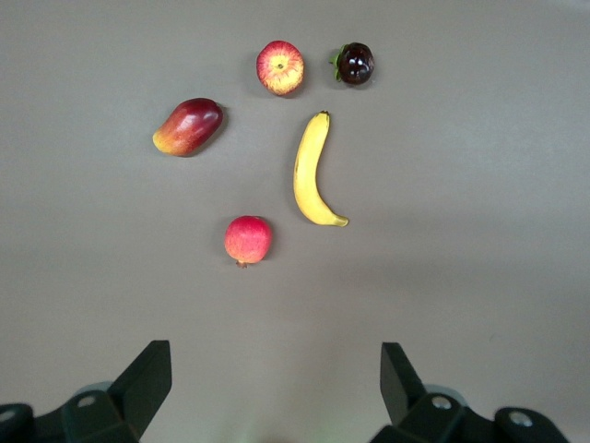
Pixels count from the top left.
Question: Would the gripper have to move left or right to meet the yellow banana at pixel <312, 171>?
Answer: right

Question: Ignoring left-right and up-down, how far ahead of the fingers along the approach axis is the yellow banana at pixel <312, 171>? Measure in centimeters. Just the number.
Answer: 43

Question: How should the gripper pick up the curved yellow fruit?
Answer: Grip it gently across the middle so that it doesn't bruise.

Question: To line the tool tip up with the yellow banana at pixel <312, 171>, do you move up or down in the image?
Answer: up

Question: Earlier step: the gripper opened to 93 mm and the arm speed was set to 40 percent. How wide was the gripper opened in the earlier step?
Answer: The gripper was opened to 93 mm.

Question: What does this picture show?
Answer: Several pieces of fruit and a dark, glossy item with a green top lie spread out on a plain grey surface, with two black gripper fingers at the bottom edge.

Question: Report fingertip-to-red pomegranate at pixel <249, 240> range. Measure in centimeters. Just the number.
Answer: 42

